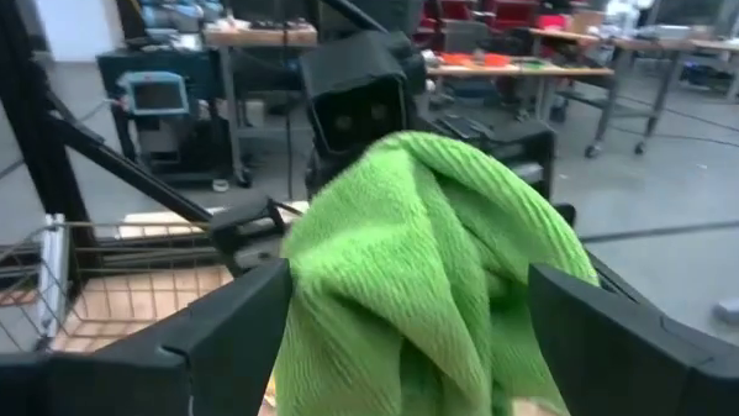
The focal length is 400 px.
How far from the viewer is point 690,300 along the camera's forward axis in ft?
6.042

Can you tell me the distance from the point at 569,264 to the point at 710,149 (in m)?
4.683

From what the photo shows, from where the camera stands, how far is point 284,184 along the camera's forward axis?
264.5 centimetres

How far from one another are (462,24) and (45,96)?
3.456 metres

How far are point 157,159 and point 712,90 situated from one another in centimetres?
658.5

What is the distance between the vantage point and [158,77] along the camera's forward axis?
2.105 meters

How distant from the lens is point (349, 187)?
0.115 meters

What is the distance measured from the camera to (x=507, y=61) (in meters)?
3.115

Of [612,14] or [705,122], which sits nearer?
[612,14]

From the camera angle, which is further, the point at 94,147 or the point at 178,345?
the point at 94,147

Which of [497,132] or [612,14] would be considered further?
[612,14]

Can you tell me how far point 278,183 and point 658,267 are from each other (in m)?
2.246

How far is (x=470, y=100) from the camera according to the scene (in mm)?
3868

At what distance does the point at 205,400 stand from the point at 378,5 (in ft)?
0.733

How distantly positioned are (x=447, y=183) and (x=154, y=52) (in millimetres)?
2480

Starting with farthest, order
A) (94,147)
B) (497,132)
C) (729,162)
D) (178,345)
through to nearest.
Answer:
1. (729,162)
2. (94,147)
3. (497,132)
4. (178,345)

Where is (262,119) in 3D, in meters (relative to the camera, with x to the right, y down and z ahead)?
(-0.795, -0.659, 2.974)

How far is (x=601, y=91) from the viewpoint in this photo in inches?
143.53

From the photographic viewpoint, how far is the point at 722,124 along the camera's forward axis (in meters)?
4.245

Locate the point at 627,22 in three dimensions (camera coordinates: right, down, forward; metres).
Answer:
(1.969, -1.415, 3.000)

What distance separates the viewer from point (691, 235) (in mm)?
2344

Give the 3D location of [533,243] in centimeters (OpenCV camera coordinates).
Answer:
(4.4, 1.0, 10.7)

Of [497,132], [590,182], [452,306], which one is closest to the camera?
[452,306]
